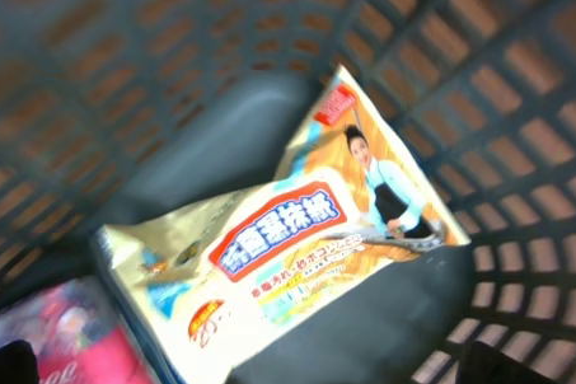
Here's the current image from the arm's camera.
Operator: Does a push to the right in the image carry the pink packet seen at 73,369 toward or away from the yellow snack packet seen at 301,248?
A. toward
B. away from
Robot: A.
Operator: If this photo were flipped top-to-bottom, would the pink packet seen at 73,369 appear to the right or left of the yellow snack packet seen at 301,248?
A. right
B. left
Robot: B.
